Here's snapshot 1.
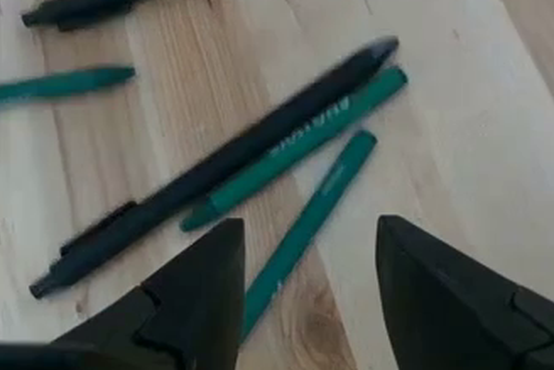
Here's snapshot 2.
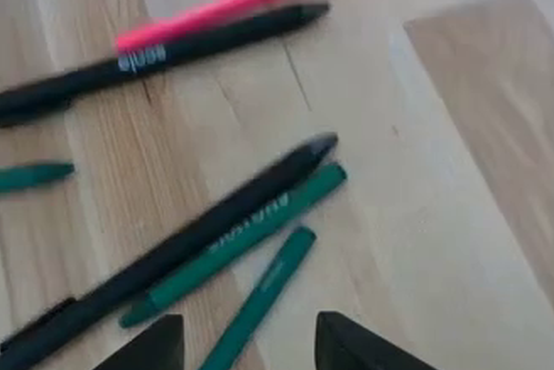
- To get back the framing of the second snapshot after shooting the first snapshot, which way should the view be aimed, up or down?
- up
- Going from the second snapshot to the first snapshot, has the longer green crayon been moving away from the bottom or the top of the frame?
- the bottom
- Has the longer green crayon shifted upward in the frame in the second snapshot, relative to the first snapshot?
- no
